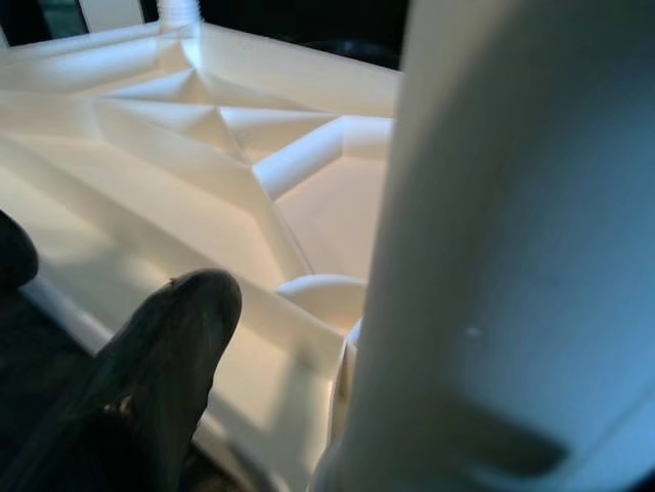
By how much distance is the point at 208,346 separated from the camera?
0.083 m

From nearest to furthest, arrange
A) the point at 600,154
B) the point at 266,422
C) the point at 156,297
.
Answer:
the point at 600,154 → the point at 156,297 → the point at 266,422

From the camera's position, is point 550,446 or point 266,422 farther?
point 266,422

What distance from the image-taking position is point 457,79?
0.069 metres

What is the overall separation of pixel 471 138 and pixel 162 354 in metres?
0.060

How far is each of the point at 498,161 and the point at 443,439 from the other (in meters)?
0.046

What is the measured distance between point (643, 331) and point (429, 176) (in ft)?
0.127

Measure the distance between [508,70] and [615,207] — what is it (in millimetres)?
25

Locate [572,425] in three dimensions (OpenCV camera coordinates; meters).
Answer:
(0.036, 0.027, 0.060)

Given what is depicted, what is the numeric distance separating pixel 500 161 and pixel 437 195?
0.52 inches

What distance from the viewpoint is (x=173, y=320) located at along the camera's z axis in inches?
2.84

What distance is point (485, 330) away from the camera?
6.2 cm

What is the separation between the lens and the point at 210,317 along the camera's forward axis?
0.082 meters

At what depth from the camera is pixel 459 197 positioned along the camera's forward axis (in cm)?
6.7

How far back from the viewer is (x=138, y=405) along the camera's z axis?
2.37 inches

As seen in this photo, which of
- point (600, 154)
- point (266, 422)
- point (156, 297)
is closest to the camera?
point (600, 154)

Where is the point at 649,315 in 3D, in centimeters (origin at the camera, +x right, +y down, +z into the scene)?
(4.2, 0.9, 5.3)

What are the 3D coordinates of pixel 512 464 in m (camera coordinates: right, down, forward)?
(0.029, 0.034, 0.064)

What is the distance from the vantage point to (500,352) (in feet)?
0.201

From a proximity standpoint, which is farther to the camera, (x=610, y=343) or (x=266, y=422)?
(x=266, y=422)

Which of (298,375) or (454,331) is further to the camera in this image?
(298,375)

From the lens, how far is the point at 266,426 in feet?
0.418
